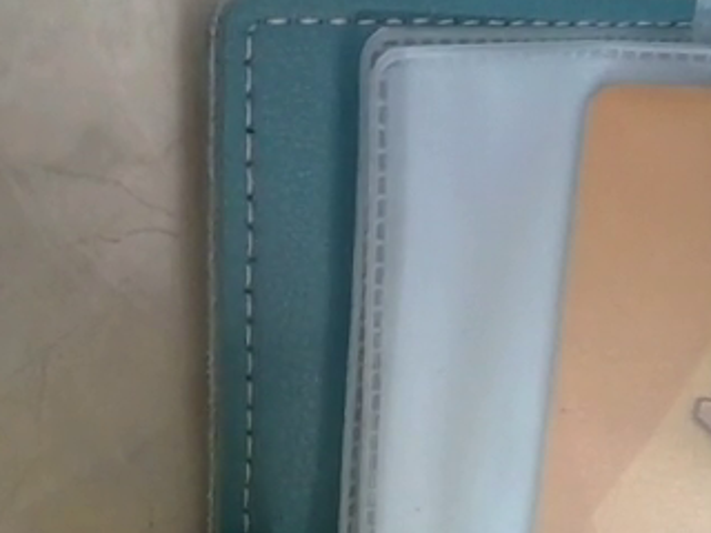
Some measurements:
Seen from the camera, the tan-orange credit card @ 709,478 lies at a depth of 4in.
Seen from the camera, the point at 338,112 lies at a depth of 3in.
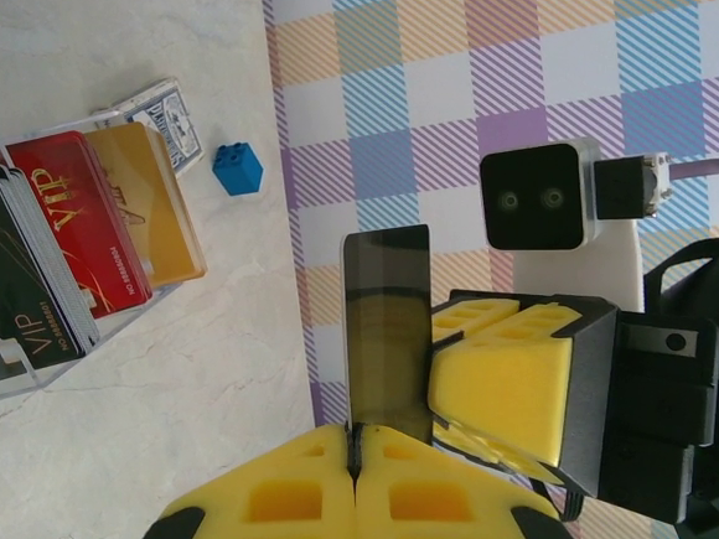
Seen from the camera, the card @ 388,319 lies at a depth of 4in.
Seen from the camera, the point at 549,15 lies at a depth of 24in.
